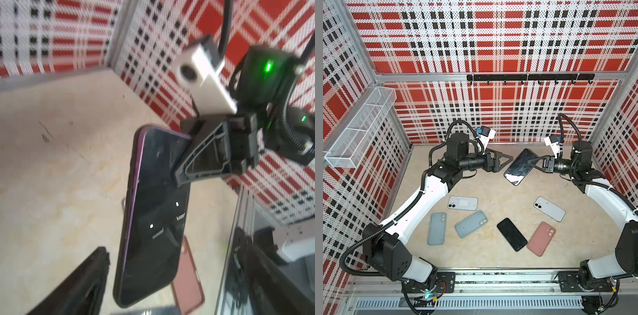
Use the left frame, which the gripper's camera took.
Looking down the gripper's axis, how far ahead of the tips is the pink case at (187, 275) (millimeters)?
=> 200
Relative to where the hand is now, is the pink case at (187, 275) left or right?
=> right
